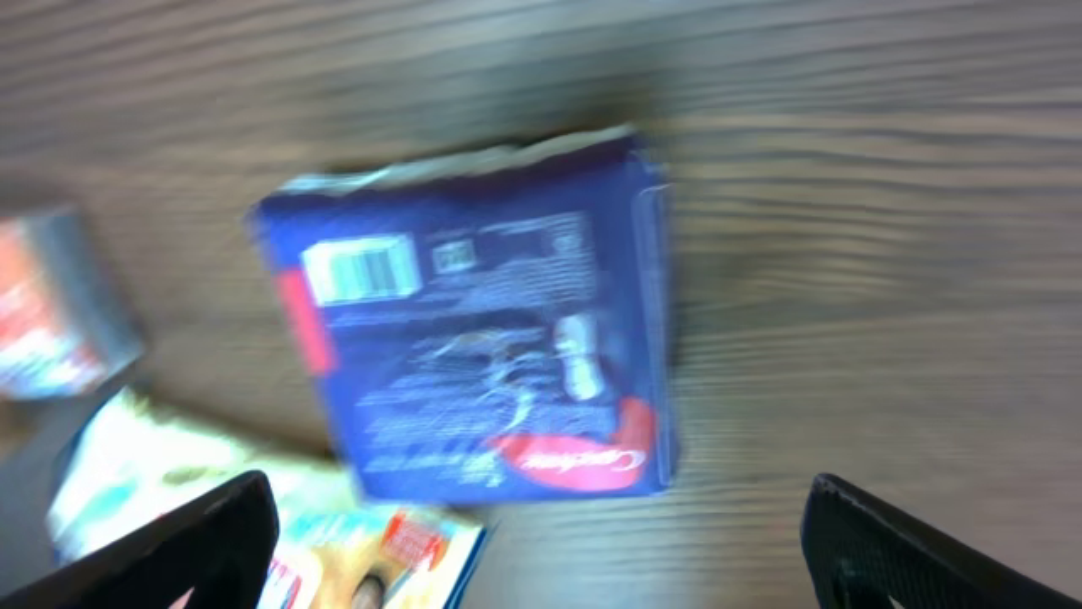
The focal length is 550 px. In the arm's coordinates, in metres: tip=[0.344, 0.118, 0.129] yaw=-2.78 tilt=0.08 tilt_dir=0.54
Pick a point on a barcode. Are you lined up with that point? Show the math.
Barcode: at (359, 269)
Going straight down, the gripper lands at: (558, 306)
Offset right in the picture ≈ -0.062 m
Offset up in the picture ≈ 0.009 m
Picture right, in the arm's axes = (cos(yaw), sin(yaw)) = (cos(-2.78), sin(-2.78)) = (-0.935, -0.354)
Picture up, in the arm's axes = (-sin(yaw), cos(yaw)) = (0.354, -0.935)
Move = offset right × picture right + offset up × picture up = -0.062 × (-0.935, -0.354) + 0.009 × (0.354, -0.935) = (0.061, 0.014) m
Target = tip + move = (0.344, 0.118) + (0.061, 0.014) = (0.405, 0.132) m
Distance to move = √(0.061² + 0.014²) = 0.063 m
Lined up (within 0.02 m)? 0.063 ≥ 0.02, so no
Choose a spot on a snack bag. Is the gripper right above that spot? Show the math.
Snack bag: at (470, 264)
Going straight down, the gripper lands at: (558, 306)
Offset right in the picture ≈ -0.026 m
Offset up in the picture ≈ 0.012 m
Picture right, in the arm's axes = (cos(yaw), sin(yaw)) = (cos(-2.78), sin(-2.78)) = (-0.935, -0.354)
Picture up, in the arm's axes = (-sin(yaw), cos(yaw)) = (0.354, -0.935)
Move = offset right × picture right + offset up × picture up = -0.026 × (-0.935, -0.354) + 0.012 × (0.354, -0.935) = (0.029, -0.002) m
Target = tip + move = (0.344, 0.118) + (0.029, -0.002) = (0.373, 0.116) m
Distance to move = √(0.029² + (-0.002)²) = 0.029 m
Lined up (within 0.02 m)? 0.029 ≥ 0.02, so no
